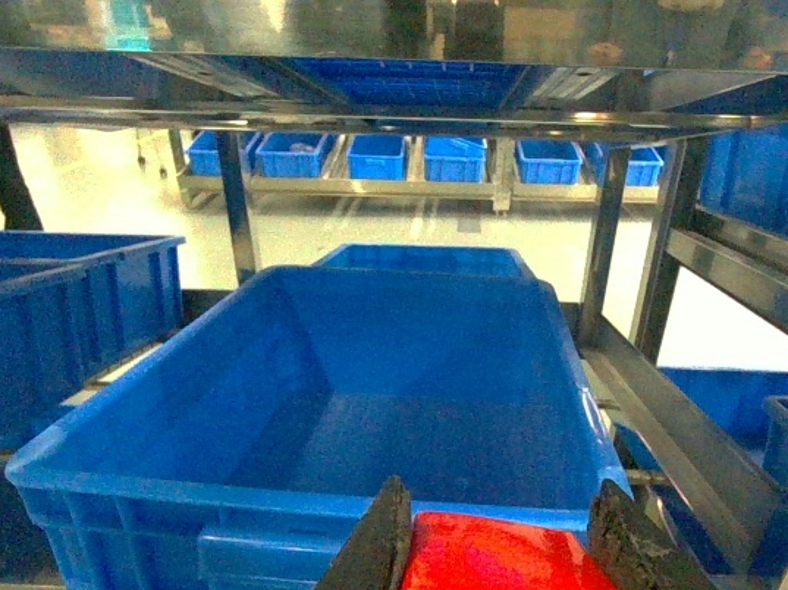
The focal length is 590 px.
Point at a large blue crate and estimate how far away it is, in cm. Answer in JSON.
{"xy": [194, 521], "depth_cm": 29.7}
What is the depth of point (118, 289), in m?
0.93
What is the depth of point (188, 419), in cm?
47.1
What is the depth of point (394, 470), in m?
0.61
